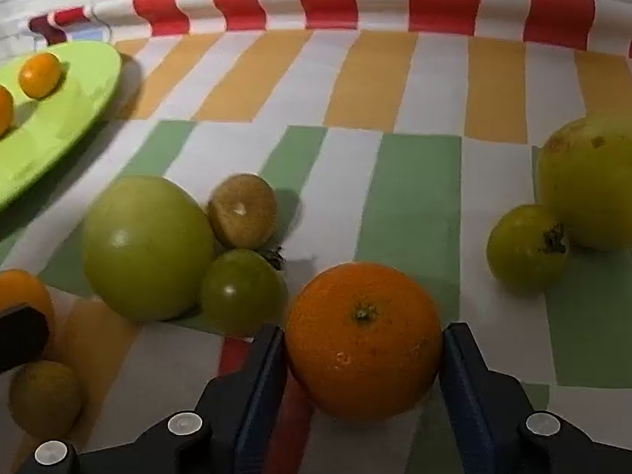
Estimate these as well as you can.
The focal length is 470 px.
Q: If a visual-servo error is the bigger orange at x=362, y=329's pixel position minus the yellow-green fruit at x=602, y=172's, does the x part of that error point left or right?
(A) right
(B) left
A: (B) left
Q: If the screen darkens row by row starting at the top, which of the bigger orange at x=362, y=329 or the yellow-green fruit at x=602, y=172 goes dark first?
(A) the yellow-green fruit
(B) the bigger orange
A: (A) the yellow-green fruit
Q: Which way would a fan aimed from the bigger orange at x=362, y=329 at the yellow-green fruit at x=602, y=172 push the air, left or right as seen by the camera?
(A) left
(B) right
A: (B) right
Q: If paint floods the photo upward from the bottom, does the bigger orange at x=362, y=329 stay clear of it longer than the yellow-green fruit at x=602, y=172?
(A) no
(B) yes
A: (A) no
